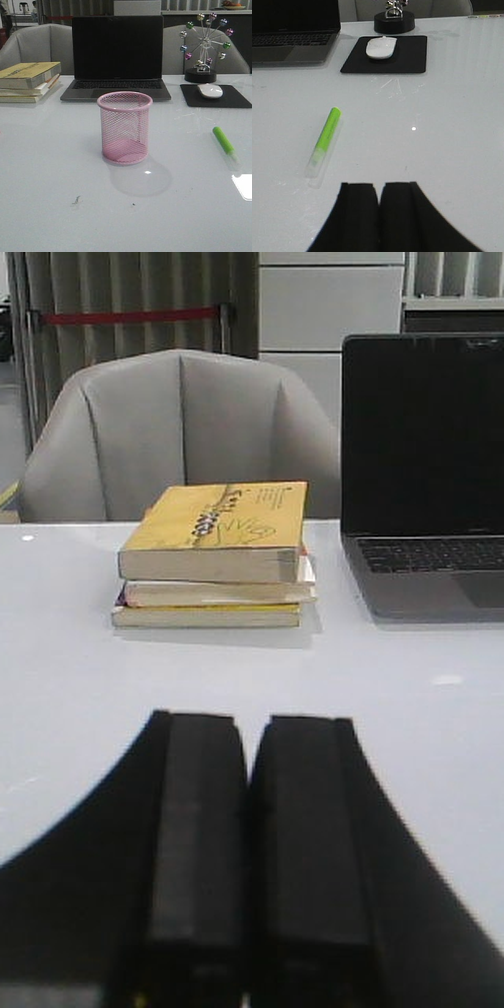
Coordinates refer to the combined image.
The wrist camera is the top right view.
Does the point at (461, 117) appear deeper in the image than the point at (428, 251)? Yes.
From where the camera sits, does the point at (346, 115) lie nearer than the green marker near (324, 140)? No.
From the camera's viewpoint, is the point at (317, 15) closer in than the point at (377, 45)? No.
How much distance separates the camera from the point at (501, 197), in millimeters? 306 mm.
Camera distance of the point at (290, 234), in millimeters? 283 mm.
